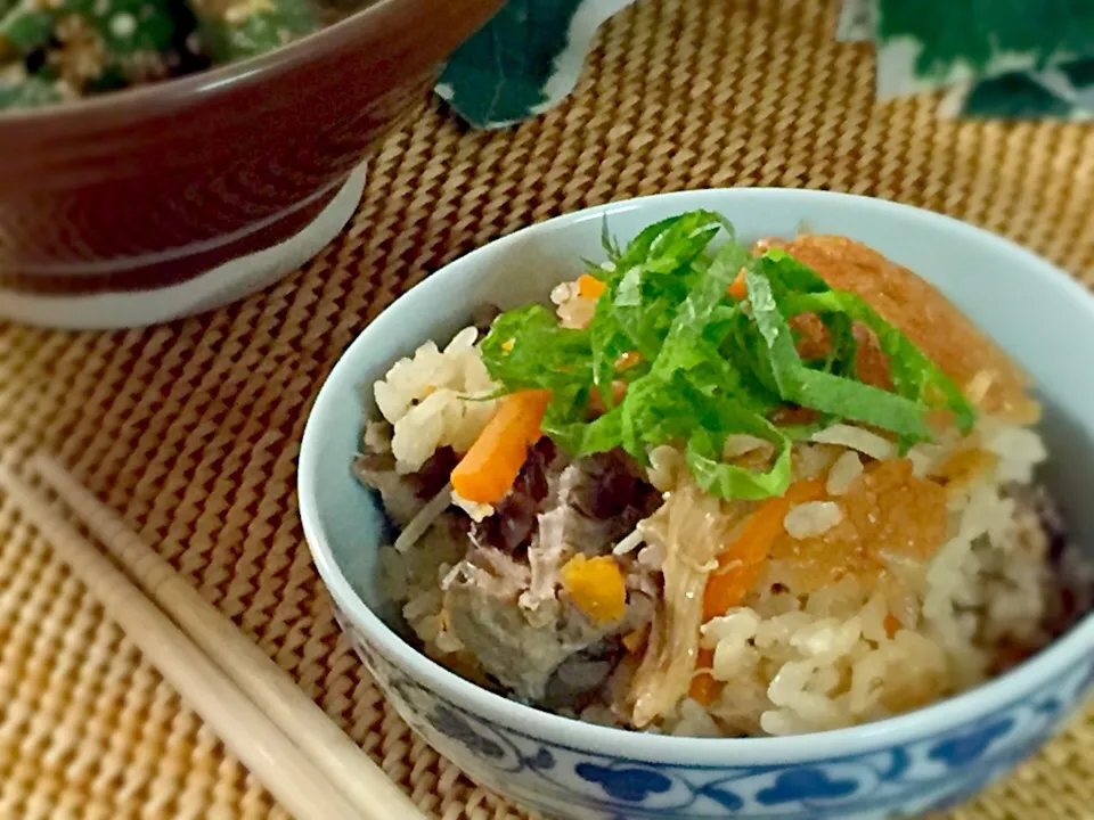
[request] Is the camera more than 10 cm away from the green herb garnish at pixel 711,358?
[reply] yes
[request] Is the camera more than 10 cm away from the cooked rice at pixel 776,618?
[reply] yes
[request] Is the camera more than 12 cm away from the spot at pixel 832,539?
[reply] yes
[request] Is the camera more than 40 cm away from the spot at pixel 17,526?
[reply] no
